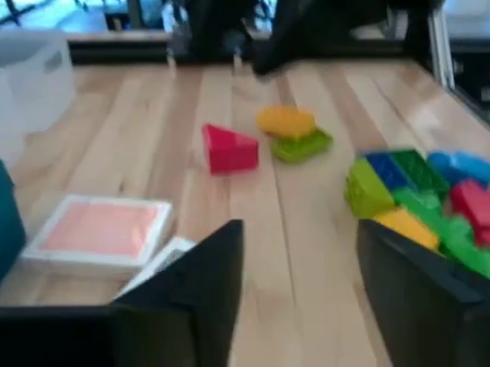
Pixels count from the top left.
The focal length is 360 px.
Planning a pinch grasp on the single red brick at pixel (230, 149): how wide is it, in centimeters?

5.3 centimeters, roughly.

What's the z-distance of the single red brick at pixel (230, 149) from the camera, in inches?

Depth: 13.3 inches.

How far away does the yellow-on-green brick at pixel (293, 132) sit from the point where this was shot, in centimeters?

It's about 37.5 centimeters away.

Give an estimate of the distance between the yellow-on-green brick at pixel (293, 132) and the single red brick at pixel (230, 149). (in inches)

It's about 2.9 inches.

